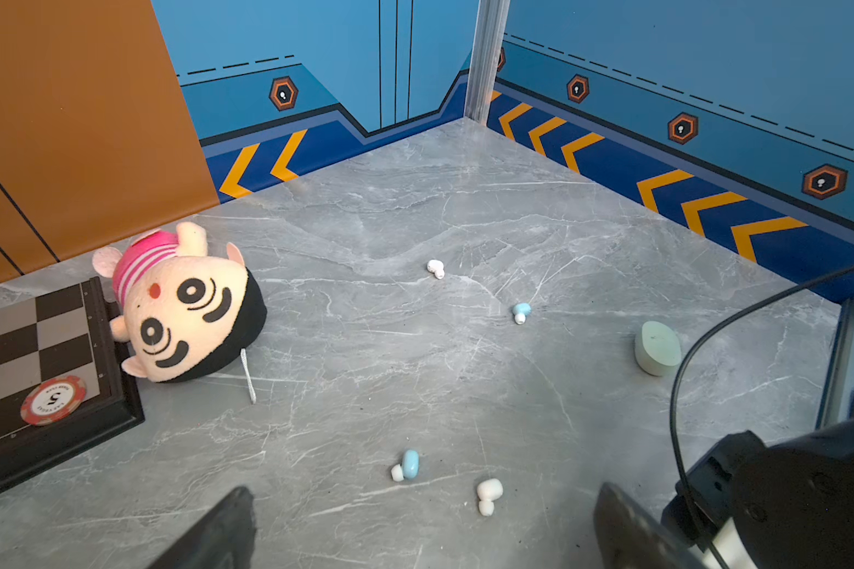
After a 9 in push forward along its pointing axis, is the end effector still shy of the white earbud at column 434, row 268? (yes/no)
yes
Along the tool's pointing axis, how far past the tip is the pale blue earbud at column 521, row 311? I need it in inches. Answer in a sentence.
In the pointing direction, the distance still to close between the jaws and the pale blue earbud at column 521, row 311 is 12.6 in.
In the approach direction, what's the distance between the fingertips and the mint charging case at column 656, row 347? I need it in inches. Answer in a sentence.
For the fingertips to be even with the mint charging case, the arm must advance 10.6 in.
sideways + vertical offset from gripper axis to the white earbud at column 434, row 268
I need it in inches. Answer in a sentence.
To center the white earbud at column 434, row 268 on the tool axis, the gripper moves 0.7 in to the right and 3.8 in down.
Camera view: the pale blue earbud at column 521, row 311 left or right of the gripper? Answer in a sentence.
To center on the pale blue earbud at column 521, row 311, the arm must translate right.
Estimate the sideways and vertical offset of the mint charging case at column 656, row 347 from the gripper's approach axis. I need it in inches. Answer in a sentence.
To line the gripper up with the mint charging case at column 656, row 347 in its own frame, it should move 10.0 in to the right and 5.5 in down.
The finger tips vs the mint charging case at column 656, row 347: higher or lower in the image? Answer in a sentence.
The finger tips are lower in the image.
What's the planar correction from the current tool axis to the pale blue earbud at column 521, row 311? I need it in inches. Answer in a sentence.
The in-plane displacement from the gripper axis to the pale blue earbud at column 521, row 311 amounts to 4.7 in to the right and 4.9 in down.
